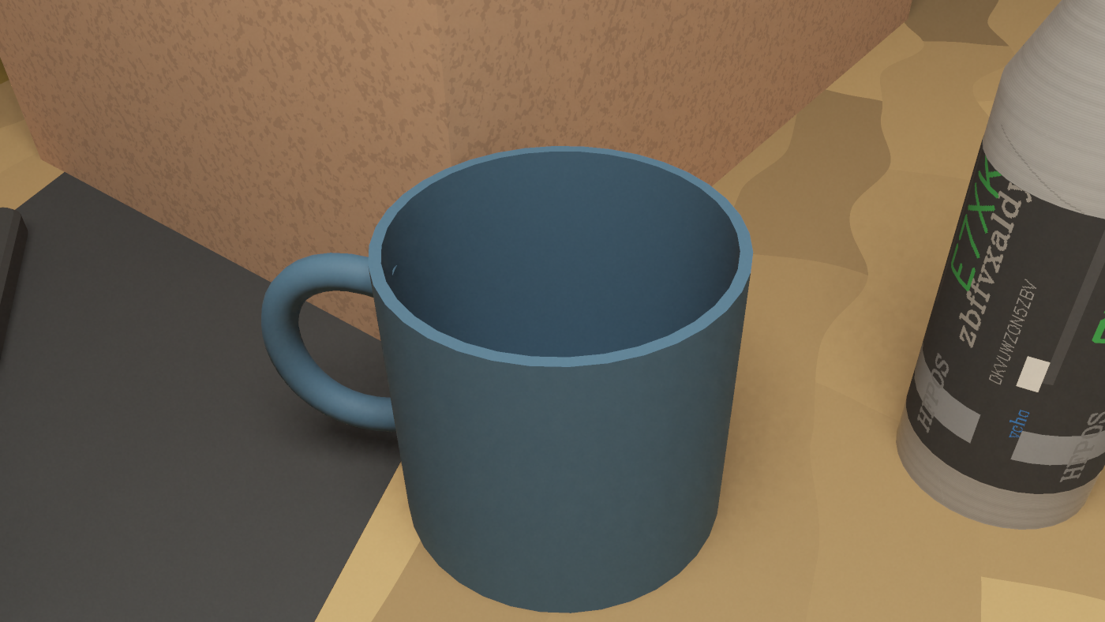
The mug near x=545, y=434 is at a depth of 20.8 centimetres.
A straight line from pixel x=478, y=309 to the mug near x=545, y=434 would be 8.8 centimetres long.
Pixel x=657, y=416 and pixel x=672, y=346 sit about 1.9 centimetres from each other.
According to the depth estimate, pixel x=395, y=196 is 28.5 centimetres from the camera.
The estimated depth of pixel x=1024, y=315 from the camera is 22.8 centimetres.
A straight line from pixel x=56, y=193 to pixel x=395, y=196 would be 21.3 centimetres long.
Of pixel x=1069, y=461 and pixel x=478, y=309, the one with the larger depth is pixel x=478, y=309.
